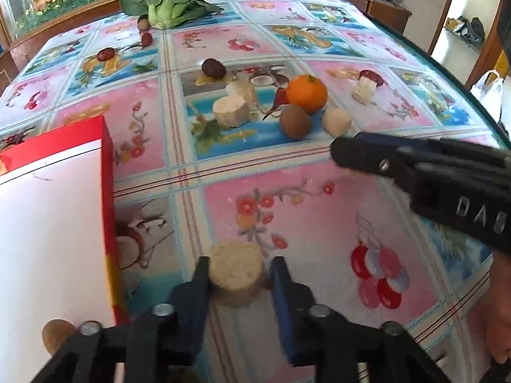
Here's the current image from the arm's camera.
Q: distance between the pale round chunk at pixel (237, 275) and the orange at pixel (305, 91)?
Looks like 15.0cm.
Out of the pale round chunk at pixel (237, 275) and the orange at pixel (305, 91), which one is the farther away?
That's the orange.
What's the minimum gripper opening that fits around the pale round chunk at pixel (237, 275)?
I'd put it at 2.4cm.
